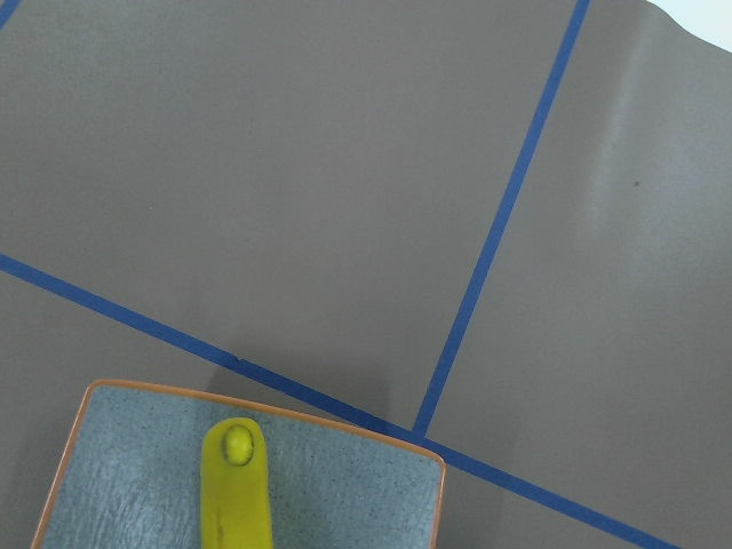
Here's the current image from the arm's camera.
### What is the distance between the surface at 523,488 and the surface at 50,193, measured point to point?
39.1 centimeters

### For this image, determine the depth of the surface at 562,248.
40.2 centimeters

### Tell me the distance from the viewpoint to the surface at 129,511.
29.7 centimeters

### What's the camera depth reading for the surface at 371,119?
40.8 centimeters

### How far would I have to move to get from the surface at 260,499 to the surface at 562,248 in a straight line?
27.6 centimeters

